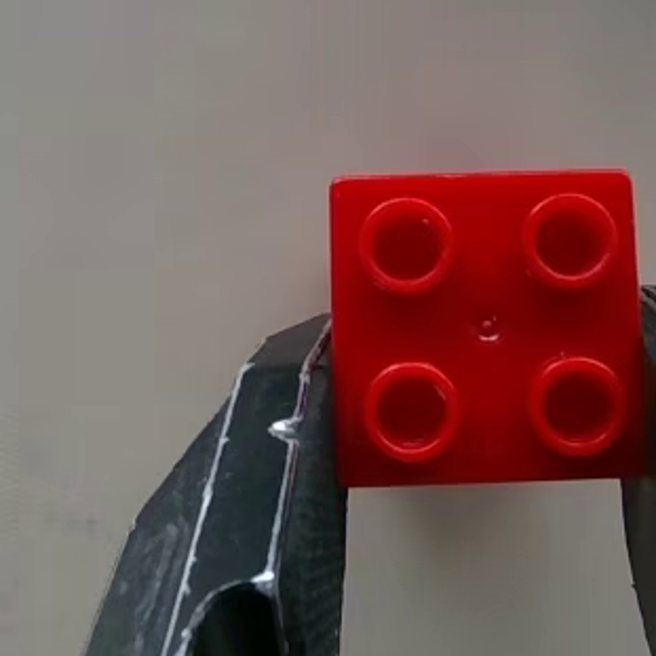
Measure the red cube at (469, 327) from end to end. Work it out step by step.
Actual size ≈ 3.1 cm
Endpoints: (331, 332), (641, 322)
Size in the image = √((641 − 331)² + (332 − 322)²) = 310 px
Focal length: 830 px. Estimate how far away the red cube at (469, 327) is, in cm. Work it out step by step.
Distance = focal length × actual size ÷ size in the image = 830 × 3.1 ÷ 310 = 8.3 cm
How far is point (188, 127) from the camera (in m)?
0.114
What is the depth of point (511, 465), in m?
0.080
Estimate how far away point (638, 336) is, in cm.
8.2
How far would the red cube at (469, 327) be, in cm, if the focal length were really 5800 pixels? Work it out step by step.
Distance = focal length × actual size ÷ size in the image = 5800 × 3.1 ÷ 310 = 58.0 cm
